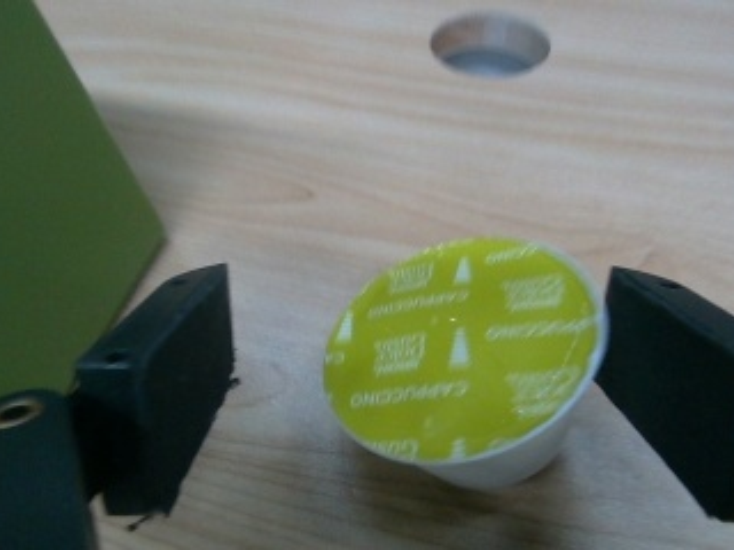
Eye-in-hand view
[request] Estimate how far from the lens the coffee capsule seen at x=464, y=344 is. Answer in a sentence.
[reply] The coffee capsule seen at x=464, y=344 lies at roughly 9.2 centimetres from the camera.
[request] Is it the surface at x=700, y=386 or the surface at x=455, y=198 that's closer to the camera? Answer in a sentence.
[reply] For the surface at x=700, y=386 versus the surface at x=455, y=198, closer to the camera is the surface at x=700, y=386.
[request] Is it the surface at x=657, y=331 or the surface at x=331, y=207 that's farther from the camera? Answer in a sentence.
[reply] Of the surface at x=657, y=331 and the surface at x=331, y=207, the camera is farther from the surface at x=331, y=207.
[request] Given the surface at x=134, y=354 and the surface at x=675, y=519, return the one closer to the camera. Answer in a sentence.
[reply] Of the surface at x=134, y=354 and the surface at x=675, y=519, nearest the camera position is the surface at x=134, y=354.
[request] Checking: how far is the surface at x=686, y=356 from my camera right now? Answer in a sentence.
[reply] The estimated depth of the surface at x=686, y=356 from the camera is 7.3 centimetres.
[request] what's the real distance the coffee capsule seen at x=464, y=344 to the surface at x=134, y=354
Answer in a sentence.
[reply] The distance of the coffee capsule seen at x=464, y=344 from the surface at x=134, y=354 is about 5.6 centimetres.
